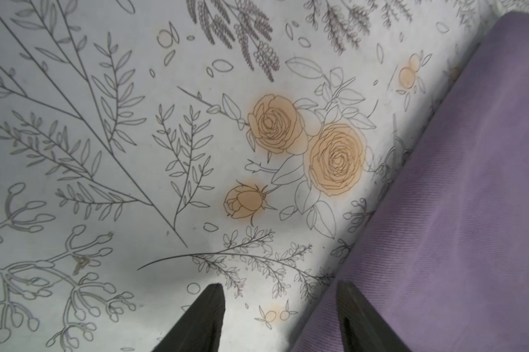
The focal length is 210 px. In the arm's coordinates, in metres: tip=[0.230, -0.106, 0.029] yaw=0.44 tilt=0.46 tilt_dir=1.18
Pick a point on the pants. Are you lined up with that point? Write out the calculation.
Pants: at (474, 212)
Spot straight below the gripper: (262, 264)
Gap right in the image ≈ 0.139 m
Gap up in the image ≈ 0.018 m
Image right, in the arm's axes = (cos(yaw), sin(yaw)) = (cos(0.44), sin(0.44)) = (0.905, 0.426)
Image up, in the arm's axes = (-sin(yaw), cos(yaw)) = (-0.426, 0.905)
Move = gap right · image right + gap up · image up = 0.139 · (0.905, 0.426) + 0.018 · (-0.426, 0.905) = (0.118, 0.076) m
Target = tip + move = (0.230, -0.106) + (0.118, 0.076) = (0.348, -0.030) m
Length of the move = √(0.118² + 0.076²) = 0.140 m
Lined up (within 0.02 m)? 0.140 ≥ 0.02, so no
